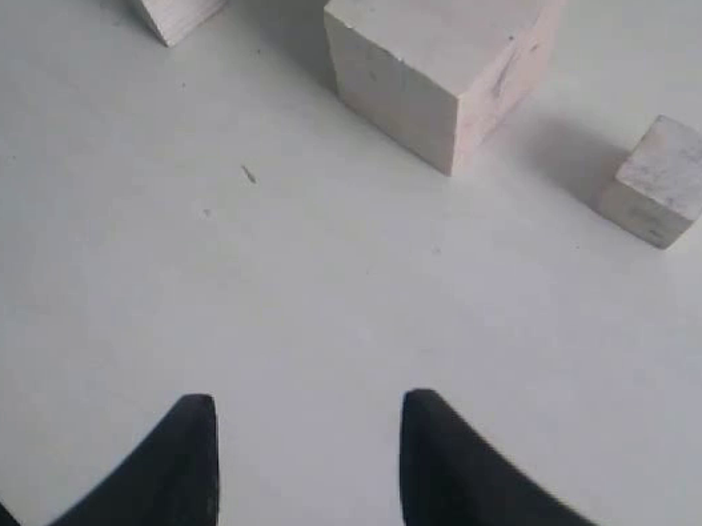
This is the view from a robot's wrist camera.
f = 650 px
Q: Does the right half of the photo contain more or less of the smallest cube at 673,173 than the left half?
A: more
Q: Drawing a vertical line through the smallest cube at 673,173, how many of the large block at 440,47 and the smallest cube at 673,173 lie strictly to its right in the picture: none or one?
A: none
